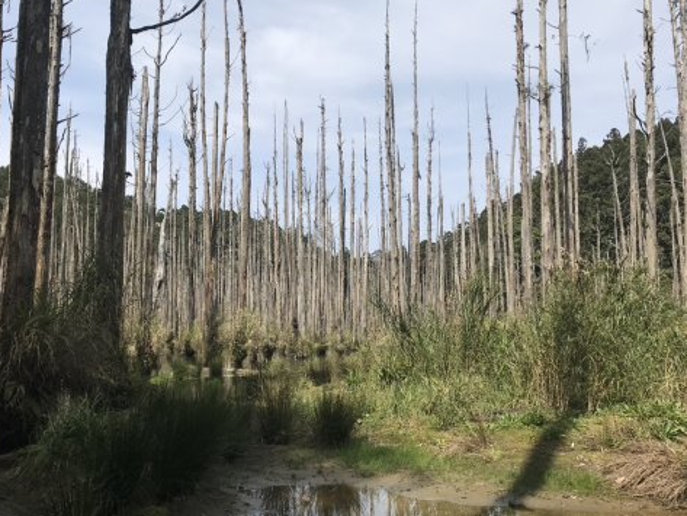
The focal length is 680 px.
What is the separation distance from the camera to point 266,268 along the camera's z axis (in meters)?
36.4

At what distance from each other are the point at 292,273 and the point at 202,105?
50.5 ft

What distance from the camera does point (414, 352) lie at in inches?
431

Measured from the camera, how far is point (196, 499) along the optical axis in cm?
559

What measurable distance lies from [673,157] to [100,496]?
45905 mm

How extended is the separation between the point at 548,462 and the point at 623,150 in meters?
44.3

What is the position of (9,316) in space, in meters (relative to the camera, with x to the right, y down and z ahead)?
(-3.36, 0.59, 6.69)

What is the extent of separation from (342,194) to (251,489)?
96.6 ft

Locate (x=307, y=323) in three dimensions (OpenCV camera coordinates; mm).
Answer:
(-1828, 3268, 33977)

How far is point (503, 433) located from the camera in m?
7.94

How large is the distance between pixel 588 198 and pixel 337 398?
137 ft

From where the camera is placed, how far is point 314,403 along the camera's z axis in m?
8.87

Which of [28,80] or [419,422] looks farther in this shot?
[419,422]

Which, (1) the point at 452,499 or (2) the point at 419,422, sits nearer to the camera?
(1) the point at 452,499

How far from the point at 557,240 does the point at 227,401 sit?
12.1 metres

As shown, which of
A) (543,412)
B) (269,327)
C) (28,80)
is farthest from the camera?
(269,327)

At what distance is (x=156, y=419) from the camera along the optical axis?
18.3 ft

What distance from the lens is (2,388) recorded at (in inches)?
249

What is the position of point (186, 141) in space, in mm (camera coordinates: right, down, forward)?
(-5424, -4015, 23188)

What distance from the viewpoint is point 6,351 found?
252 inches

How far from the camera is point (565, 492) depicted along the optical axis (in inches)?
245

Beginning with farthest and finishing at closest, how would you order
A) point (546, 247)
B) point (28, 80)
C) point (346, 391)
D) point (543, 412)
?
1. point (546, 247)
2. point (346, 391)
3. point (543, 412)
4. point (28, 80)

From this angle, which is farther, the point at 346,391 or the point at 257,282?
the point at 257,282
